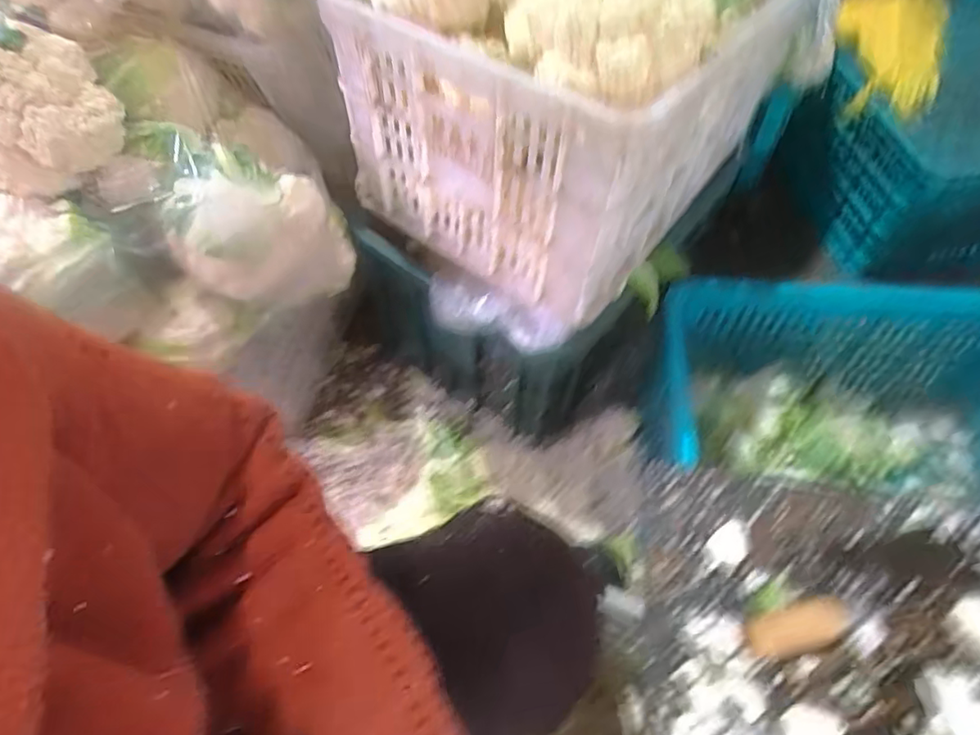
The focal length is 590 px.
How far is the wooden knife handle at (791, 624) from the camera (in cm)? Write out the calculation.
Edge pixels: (746, 647), (851, 612)
Actual size ≈ 8.6 cm
Apparent size = √((851 − 746)² + (647 − 612)²) = 111 px
Depth = focal length × actual size ÷ apparent size = 590 × 8.6 ÷ 111 = 45.7 cm
